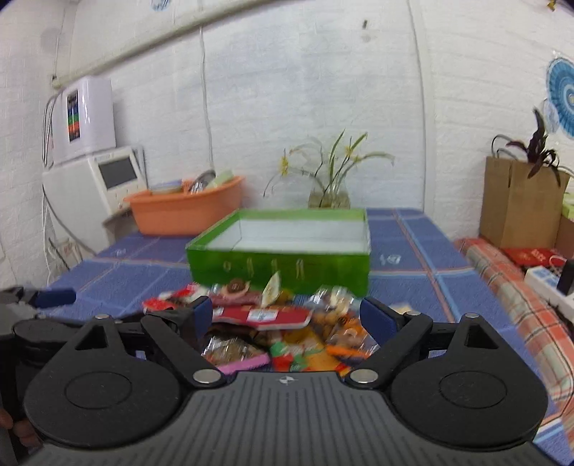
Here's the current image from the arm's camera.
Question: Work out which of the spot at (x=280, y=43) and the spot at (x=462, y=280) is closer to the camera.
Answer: The spot at (x=462, y=280)

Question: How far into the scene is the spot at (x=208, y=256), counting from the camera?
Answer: 40 centimeters

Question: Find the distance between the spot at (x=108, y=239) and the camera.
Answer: 75 centimeters

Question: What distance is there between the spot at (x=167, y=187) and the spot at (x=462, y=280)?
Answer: 74 centimeters

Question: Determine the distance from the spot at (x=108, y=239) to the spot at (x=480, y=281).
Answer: 100 centimeters

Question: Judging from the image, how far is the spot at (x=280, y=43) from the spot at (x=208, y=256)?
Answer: 66 centimeters

